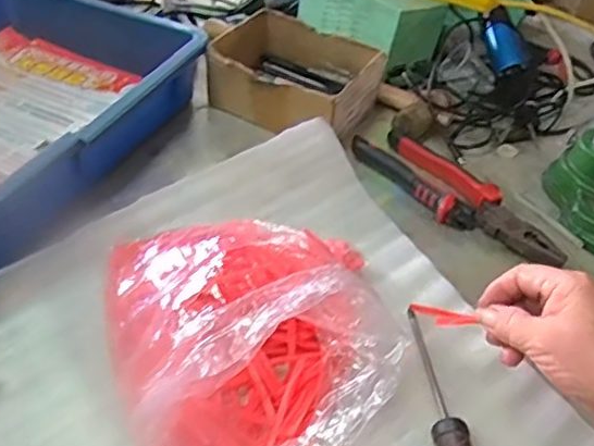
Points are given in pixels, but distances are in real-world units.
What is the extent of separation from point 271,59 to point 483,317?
17.74 inches

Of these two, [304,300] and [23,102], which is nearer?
[304,300]

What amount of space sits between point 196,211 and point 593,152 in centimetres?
39.3

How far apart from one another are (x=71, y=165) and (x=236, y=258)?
0.595ft

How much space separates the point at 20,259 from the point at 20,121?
0.197m

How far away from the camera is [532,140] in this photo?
2.304 feet

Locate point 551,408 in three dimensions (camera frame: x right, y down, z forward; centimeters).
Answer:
(17.3, 12.6, 42.6)

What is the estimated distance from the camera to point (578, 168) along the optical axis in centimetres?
61.7

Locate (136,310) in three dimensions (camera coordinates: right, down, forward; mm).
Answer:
(-109, 59, 426)

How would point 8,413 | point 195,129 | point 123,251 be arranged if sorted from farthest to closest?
point 195,129 > point 123,251 > point 8,413

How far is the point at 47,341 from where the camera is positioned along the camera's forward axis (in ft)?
1.475

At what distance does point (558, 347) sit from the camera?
1.146 feet

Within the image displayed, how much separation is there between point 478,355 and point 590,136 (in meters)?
0.302

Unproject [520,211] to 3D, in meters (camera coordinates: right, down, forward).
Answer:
(0.222, -0.011, 0.621)

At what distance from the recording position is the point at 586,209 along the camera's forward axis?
59.1 centimetres

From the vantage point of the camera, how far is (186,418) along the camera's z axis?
0.388 m

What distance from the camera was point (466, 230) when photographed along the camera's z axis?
0.574m

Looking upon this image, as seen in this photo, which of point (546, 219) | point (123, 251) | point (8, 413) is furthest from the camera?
point (546, 219)

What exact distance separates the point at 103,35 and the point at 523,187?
491 millimetres

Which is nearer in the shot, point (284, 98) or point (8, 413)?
point (8, 413)

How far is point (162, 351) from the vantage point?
0.367 meters

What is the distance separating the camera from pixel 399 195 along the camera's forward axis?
0.605m

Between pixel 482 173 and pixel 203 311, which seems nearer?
pixel 203 311
